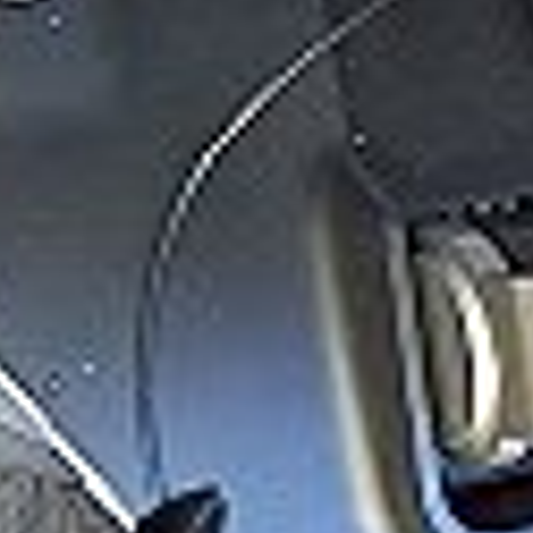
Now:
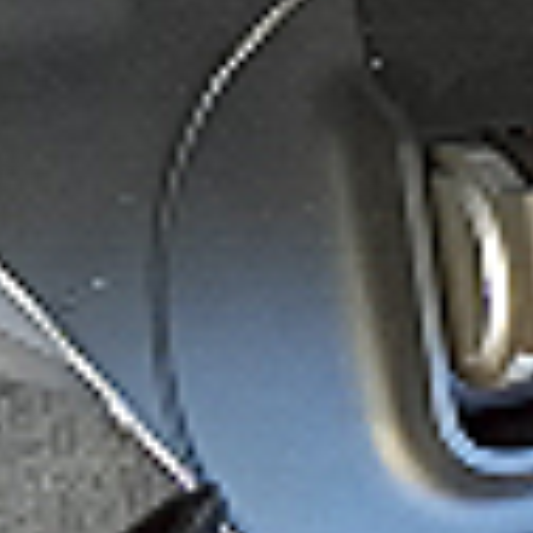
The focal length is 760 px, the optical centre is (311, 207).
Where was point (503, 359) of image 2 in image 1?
[488, 443]
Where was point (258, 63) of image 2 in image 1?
[247, 140]
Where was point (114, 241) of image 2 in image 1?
[99, 321]
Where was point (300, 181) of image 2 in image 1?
[286, 259]
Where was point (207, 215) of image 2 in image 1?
[193, 294]
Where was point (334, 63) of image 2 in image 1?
[318, 140]
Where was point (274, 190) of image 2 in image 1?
[261, 268]
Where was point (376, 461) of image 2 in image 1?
out of view
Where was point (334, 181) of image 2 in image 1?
[320, 259]
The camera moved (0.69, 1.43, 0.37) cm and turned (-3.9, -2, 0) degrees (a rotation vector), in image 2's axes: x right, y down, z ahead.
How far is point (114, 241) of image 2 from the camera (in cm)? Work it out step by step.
Same point in image 1: (99, 321)
Lens distortion: small
Corrected for the turn = (99, 321) rotated by (3.9, 2, 0) degrees = (129, 268)
Parallax in y = 268 − 241 = 27 px
Pixels from centre = 268 − 207 = 61 px
Depth = (focal length × move down − pixels from centre × move ahead) ÷ parallax = (760 × 1.43 − 61 × 0.37) ÷ 27 = (1086.8 − 22.57) ÷ 27 = 1064.23 ÷ 27 = 39.4 cm
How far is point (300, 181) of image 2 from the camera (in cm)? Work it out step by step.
Same point in image 1: (286, 259)
Lens distortion: small
Corrected for the turn = (286, 259) rotated by (3.9, 2, 0) degrees = (313, 207)
Parallax in y = 207 − 181 = 26 px
Pixels from centre = 207 − 207 = 0 px
Depth = (focal length × move down − pixels from centre × move ahead) ÷ parallax = (760 × 1.43 − 0 × 0.37) ÷ 26 = (1086.8 − 0) ÷ 26 = 1086.8 ÷ 26 = 41.8 cm
